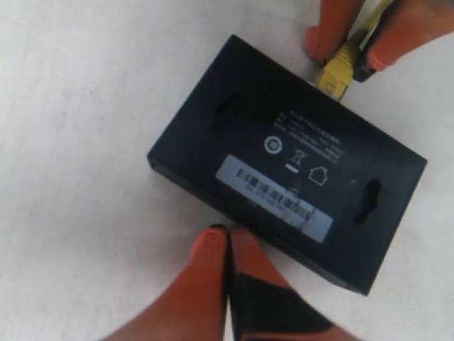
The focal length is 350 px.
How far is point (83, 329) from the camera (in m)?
0.117
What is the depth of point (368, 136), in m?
0.123
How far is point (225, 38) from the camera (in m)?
0.147
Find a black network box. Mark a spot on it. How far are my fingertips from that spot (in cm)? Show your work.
Where the fingertips would meet: pixel (230, 247), depth ≈ 12.0 cm
Black network box: pixel (257, 143), depth ≈ 11.7 cm
Ahead = object depth − fingertip depth = 11.7 − 12.0 = -0.3 cm
Right of the fingertips ≈ 0.9 cm
Down from the fingertips ≈ -3.5 cm
Total distance = √(ahead² + right² + down²) = √((-0.3)² + 0.9² + (-3.5)²) = 3.6 cm
